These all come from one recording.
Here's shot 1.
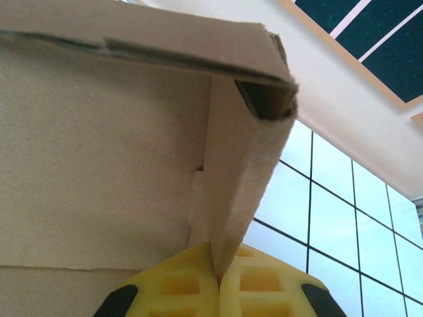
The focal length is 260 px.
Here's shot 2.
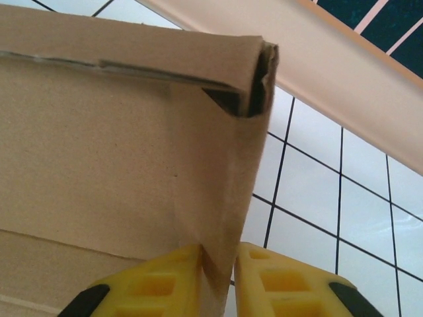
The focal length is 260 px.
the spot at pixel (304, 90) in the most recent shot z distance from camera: 43 cm
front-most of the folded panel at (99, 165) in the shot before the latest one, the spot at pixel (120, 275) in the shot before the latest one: the folded panel at (99, 165) in the shot before the latest one
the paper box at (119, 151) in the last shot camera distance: 11 cm
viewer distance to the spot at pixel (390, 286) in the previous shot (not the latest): 38 cm
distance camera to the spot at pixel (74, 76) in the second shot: 9 cm
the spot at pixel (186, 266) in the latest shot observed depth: 7 cm
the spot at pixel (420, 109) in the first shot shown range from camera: 39 cm
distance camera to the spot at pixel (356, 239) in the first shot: 38 cm
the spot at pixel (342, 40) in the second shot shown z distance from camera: 36 cm
